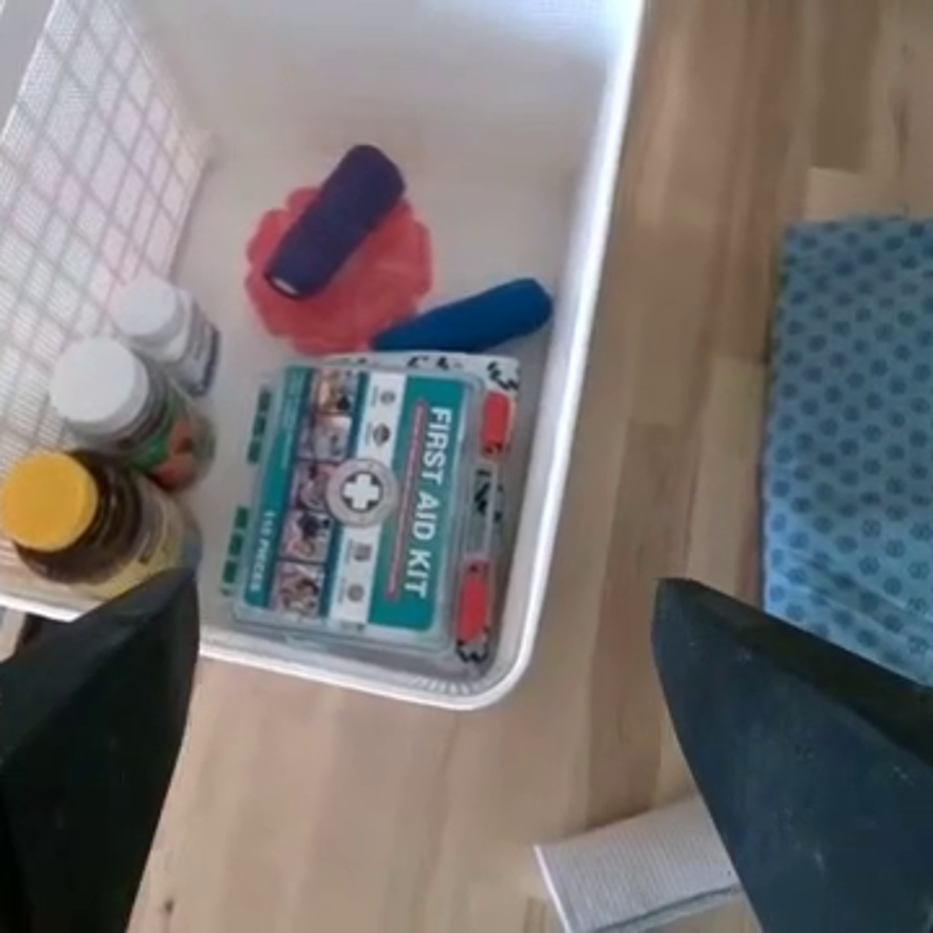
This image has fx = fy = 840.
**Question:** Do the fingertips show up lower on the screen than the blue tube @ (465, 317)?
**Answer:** Yep.

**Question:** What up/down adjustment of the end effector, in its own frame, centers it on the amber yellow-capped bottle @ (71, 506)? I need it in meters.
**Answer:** Shift 0.098 meters down.

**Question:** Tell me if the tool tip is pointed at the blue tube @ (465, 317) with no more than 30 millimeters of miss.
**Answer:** nope

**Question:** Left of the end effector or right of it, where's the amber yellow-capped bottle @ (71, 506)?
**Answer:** That's left.

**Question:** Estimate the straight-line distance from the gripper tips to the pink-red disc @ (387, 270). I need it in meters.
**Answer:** Close to 0.450 meters.

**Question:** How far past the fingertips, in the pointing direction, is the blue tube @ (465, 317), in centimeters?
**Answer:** 41.5 centimeters more.

